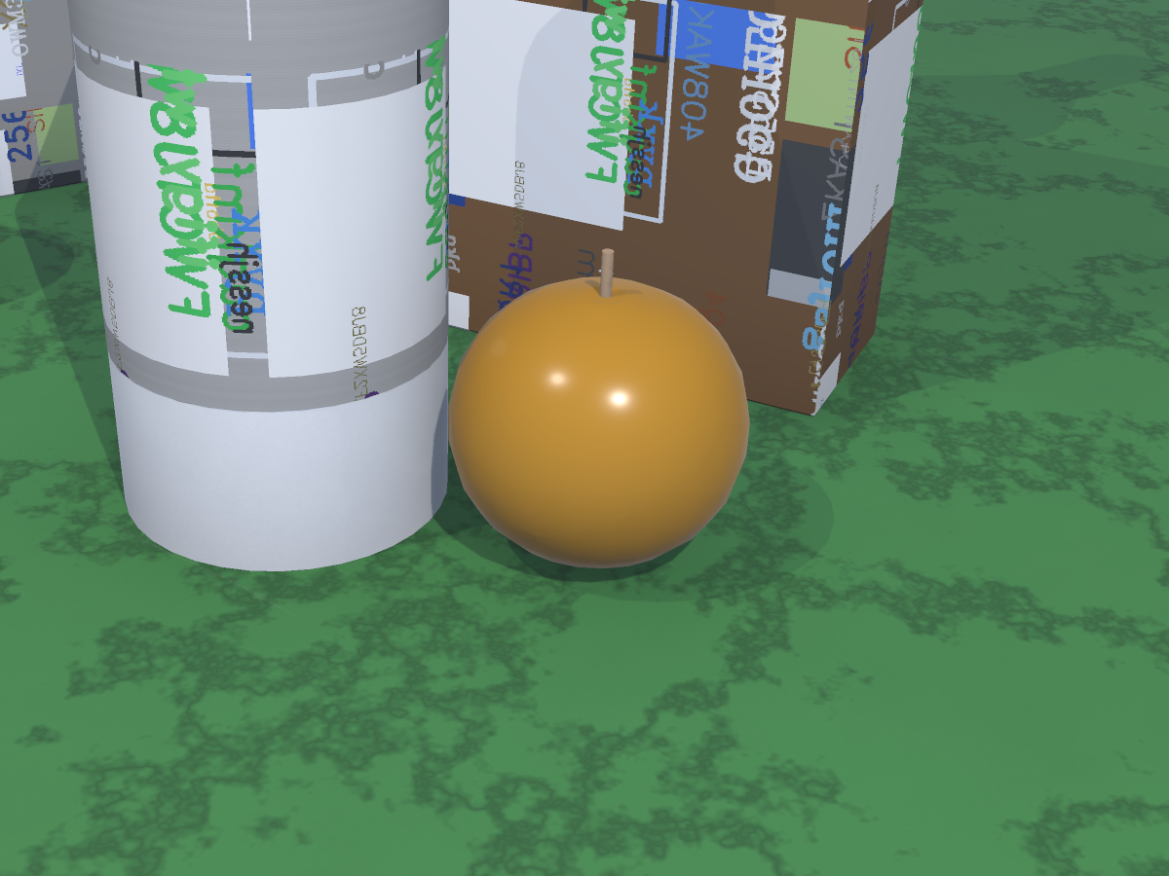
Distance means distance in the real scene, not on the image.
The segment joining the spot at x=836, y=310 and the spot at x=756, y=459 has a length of 1.8 inches.
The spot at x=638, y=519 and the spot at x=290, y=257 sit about 3.5 inches from each other.
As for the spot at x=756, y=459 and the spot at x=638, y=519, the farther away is the spot at x=756, y=459.
